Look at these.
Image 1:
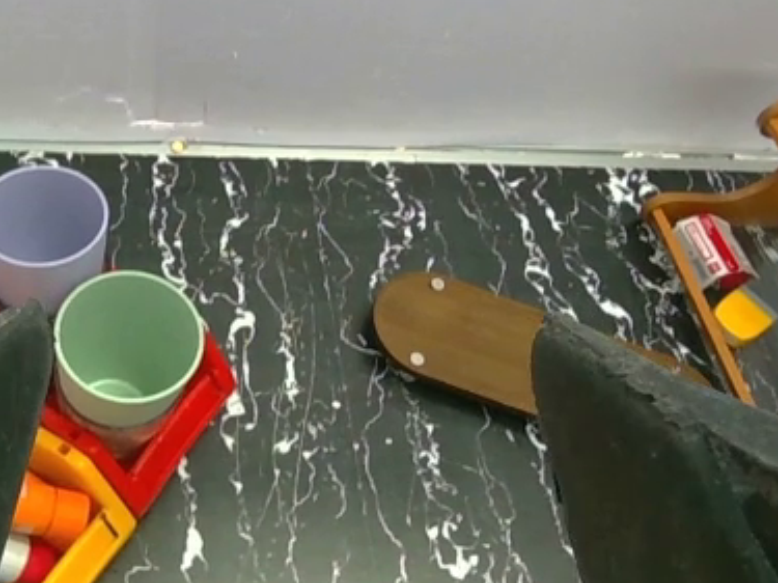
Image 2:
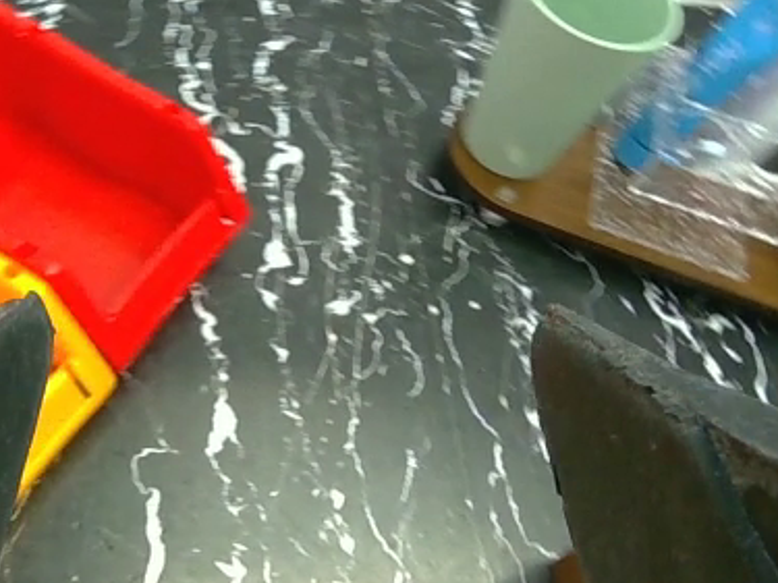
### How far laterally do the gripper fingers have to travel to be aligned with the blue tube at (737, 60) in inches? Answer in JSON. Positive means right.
{"right_in": 9.5}

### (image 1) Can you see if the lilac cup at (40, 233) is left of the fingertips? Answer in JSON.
{"estimate": true}

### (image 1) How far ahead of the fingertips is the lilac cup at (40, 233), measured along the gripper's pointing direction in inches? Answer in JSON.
{"estimate_in": 10.0}

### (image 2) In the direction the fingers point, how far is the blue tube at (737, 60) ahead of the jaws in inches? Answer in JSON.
{"estimate_in": 10.7}

